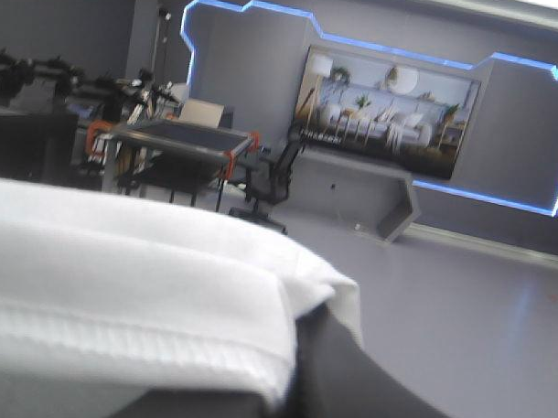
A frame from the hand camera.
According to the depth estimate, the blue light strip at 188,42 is 3.47 metres from the camera.
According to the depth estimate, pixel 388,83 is 3.29 metres from the camera.
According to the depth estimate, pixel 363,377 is 0.07 metres from the camera.
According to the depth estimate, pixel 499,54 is 3.13 metres from the camera.
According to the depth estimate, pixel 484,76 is 3.18 metres from the camera.
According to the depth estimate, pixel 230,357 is 0.08 metres from the camera.
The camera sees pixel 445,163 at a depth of 3.39 metres.
